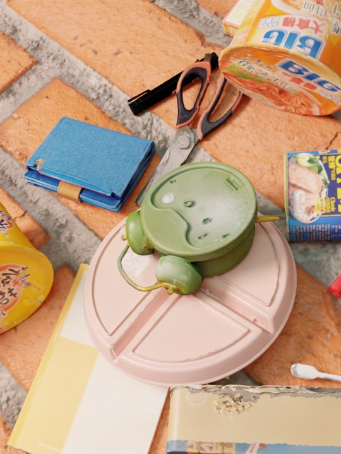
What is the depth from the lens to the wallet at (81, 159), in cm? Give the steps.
Edge pixels: (34, 150), (138, 181)
Actual span parallel to the image plane ~ 13.0 cm
Span in the image = sqrt((138 - 34)**2 + (181 - 150)**2) = 109 px
Focal length ~ 580 px
Depth = focal length * actual span / span in the image = 580 * 13.0 / 109 = 69.2 cm
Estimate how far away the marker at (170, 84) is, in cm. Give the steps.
Edge pixels: (130, 109), (218, 57)
Actual span parallel to the image plane ~ 13.1 cm
Span in the image = sqrt((218 - 130)**2 + (109 - 57)**2) = 102 px
Depth = focal length * actual span / span in the image = 580 * 13.1 / 102 = 74.5 cm
